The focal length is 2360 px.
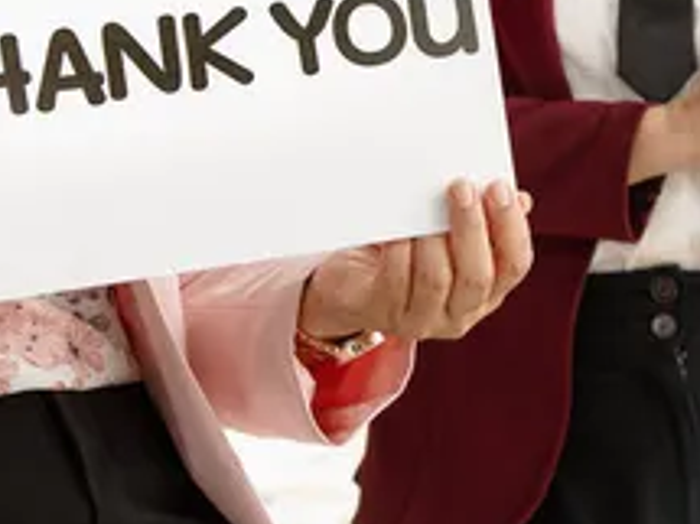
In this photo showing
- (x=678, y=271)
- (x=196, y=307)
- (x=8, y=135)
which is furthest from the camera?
(x=678, y=271)

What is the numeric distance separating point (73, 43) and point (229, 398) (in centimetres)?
35

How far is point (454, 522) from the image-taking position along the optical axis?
1869mm

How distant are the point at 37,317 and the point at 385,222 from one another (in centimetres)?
21

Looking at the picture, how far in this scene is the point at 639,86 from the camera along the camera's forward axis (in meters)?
1.84

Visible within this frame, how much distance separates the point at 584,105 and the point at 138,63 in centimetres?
63

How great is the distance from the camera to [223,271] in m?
1.52

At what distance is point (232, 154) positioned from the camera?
1249mm

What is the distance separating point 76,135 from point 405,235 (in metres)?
0.19

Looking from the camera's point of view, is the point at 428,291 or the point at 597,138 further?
the point at 597,138

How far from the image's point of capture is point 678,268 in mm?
1822

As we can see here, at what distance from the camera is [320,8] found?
4.15 ft

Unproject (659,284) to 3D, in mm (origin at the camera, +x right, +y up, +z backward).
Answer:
(239, -18, -1816)

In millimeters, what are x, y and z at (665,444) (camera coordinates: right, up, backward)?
(242, -140, -1808)

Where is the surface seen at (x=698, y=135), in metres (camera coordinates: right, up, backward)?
(0.26, 0.09, -1.73)

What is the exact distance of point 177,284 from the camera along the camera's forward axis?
1492 millimetres

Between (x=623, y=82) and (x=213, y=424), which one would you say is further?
(x=623, y=82)

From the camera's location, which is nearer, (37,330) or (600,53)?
(37,330)

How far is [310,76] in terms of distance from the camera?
4.16ft

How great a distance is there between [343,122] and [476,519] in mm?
656

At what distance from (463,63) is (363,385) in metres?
0.29

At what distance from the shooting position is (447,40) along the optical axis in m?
1.29

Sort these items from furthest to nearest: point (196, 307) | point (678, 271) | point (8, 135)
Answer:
point (678, 271) → point (196, 307) → point (8, 135)
